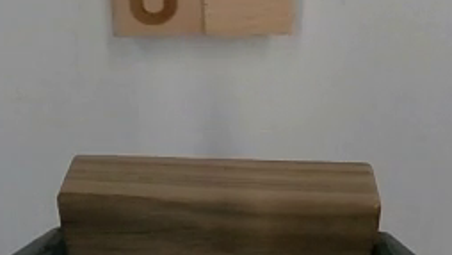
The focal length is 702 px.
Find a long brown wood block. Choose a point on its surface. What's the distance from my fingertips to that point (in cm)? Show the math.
Where the fingertips would meet: at (220, 243), depth ≈ 14.9 cm
Long brown wood block: at (219, 236), depth ≈ 13.2 cm
Ahead = object depth − fingertip depth = 13.2 − 14.9 = -1.7 cm
Right of the fingertips ≈ 0.0 cm
Down from the fingertips ≈ -0.4 cm
Total distance = √(ahead² + right² + down²) = √((-1.7)² + 0.0² + (-0.4)²) = 1.7 cm
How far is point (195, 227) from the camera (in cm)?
13.1
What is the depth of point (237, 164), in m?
0.136
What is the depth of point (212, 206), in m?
0.128
